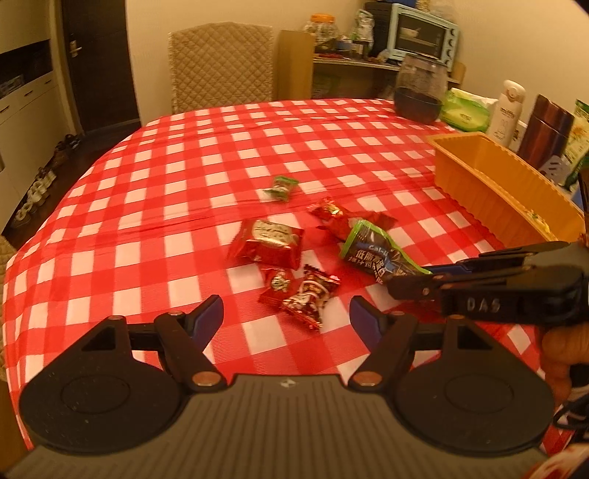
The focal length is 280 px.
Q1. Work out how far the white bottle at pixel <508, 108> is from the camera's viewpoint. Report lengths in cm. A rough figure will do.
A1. Around 42 cm.

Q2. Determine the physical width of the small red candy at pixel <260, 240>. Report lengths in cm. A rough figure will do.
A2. Best guess: 4 cm.

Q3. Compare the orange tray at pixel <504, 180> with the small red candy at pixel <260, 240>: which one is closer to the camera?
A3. It looks like the small red candy is nearer.

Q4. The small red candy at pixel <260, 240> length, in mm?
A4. Roughly 59 mm.

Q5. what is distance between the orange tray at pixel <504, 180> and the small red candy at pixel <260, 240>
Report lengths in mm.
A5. I get 442 mm.

